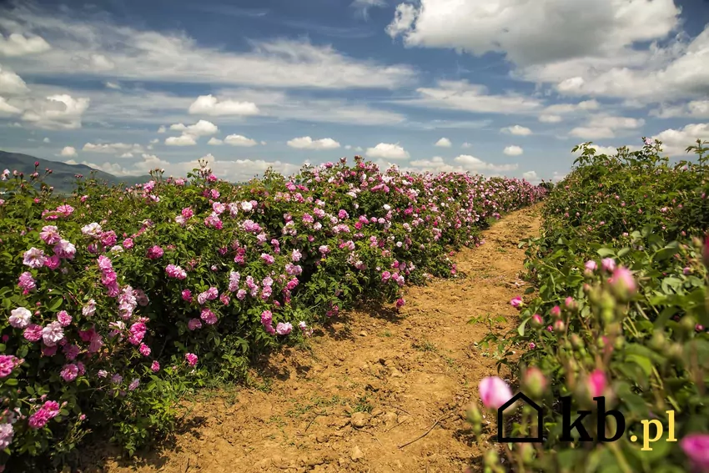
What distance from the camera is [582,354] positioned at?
125 centimetres

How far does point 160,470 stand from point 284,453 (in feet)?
2.49

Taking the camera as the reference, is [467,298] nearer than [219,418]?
No

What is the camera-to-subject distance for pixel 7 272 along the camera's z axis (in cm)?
211

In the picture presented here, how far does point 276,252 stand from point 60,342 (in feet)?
7.05

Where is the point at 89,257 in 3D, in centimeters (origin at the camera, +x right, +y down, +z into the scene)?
(-169, 13, 251)

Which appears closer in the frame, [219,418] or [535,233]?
[219,418]

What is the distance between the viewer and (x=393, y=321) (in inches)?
188

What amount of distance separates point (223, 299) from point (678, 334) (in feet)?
9.05

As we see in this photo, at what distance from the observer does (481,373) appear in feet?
11.5

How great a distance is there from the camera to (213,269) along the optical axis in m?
3.23

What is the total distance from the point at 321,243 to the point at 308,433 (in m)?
2.23

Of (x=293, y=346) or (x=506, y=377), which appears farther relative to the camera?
(x=293, y=346)

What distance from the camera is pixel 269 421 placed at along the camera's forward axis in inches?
117

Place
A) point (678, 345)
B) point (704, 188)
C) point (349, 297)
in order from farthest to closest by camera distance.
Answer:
point (349, 297), point (704, 188), point (678, 345)

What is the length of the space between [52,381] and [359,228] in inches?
144

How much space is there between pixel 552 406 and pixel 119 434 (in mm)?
2646

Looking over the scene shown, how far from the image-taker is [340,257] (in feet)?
15.3

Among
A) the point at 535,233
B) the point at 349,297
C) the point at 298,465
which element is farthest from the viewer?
the point at 535,233

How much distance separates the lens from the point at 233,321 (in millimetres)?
3506

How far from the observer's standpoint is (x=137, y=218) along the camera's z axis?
11.3 feet

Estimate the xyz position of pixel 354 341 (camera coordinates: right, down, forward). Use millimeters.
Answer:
(5, 1139, 4266)

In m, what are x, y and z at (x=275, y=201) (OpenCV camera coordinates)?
(-0.89, -0.40, 4.45)
